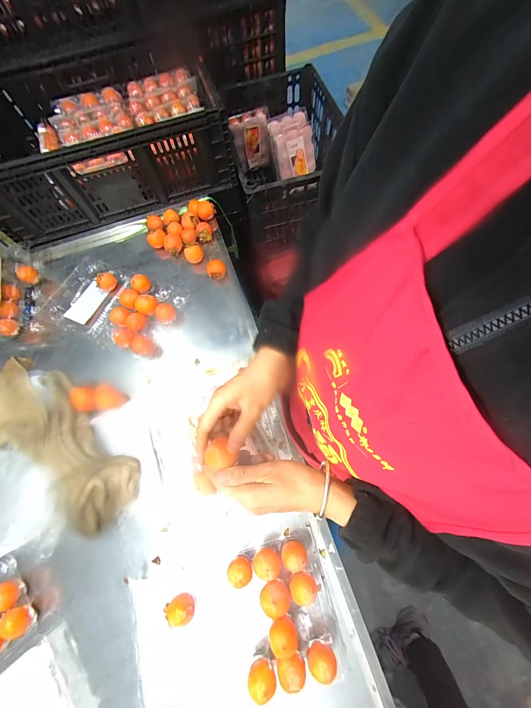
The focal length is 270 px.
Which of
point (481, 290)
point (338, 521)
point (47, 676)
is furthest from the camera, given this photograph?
point (47, 676)

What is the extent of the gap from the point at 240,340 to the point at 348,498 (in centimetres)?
39.0

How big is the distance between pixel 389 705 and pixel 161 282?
2.833 ft

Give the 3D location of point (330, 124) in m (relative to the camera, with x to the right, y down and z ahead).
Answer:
(0.206, -0.724, 0.860)

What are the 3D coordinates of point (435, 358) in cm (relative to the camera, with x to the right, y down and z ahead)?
(10.0, 0.3, 16.1)

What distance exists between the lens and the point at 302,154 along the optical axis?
0.949 metres

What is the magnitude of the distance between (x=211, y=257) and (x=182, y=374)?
0.310 metres

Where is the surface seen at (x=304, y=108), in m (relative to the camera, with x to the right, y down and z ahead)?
(0.136, -0.853, 0.945)

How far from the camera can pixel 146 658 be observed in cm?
42.6

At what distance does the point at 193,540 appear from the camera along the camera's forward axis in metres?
0.509

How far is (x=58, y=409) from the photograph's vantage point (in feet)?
1.729

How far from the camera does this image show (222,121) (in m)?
0.596

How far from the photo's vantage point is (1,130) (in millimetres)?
738

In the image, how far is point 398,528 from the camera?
27.0 cm

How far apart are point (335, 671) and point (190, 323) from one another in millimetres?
643

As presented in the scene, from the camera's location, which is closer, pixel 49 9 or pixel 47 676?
pixel 47 676

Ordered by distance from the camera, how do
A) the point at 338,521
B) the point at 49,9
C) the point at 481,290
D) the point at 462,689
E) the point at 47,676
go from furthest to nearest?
1. the point at 462,689
2. the point at 49,9
3. the point at 47,676
4. the point at 338,521
5. the point at 481,290

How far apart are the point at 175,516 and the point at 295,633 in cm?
26.9

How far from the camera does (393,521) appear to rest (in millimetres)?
274

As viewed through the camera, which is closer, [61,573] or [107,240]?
[61,573]

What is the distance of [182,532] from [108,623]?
17.7 centimetres

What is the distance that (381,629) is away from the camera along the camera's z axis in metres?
1.038
